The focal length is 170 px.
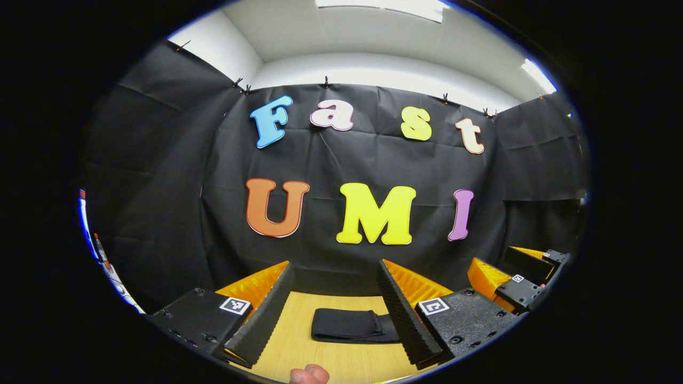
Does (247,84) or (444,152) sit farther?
(247,84)

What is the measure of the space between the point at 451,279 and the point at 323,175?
0.908m

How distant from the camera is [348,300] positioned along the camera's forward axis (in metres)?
0.686

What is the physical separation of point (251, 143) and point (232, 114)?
29.0 centimetres

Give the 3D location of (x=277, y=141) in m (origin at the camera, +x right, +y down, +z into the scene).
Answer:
(-0.302, -0.297, 0.749)

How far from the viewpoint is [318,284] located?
70.0cm

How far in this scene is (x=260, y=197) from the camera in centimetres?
73.5

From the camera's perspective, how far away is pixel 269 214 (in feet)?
2.395

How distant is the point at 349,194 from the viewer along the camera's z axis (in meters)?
0.715

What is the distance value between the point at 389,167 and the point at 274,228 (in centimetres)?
59.9

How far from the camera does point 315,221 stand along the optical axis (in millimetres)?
720

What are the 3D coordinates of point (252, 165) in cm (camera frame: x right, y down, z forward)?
(-43.2, -16.8, 75.1)

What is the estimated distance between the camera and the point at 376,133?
728mm

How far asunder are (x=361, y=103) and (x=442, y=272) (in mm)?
1072

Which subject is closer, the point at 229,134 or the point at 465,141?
the point at 465,141

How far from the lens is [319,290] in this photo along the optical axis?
2.291 ft

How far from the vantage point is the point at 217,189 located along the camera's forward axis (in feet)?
2.312

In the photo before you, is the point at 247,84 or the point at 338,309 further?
the point at 247,84

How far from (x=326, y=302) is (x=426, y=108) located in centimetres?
122.1

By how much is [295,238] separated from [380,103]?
851 mm

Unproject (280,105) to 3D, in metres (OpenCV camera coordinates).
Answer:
(-0.323, -0.554, 0.762)
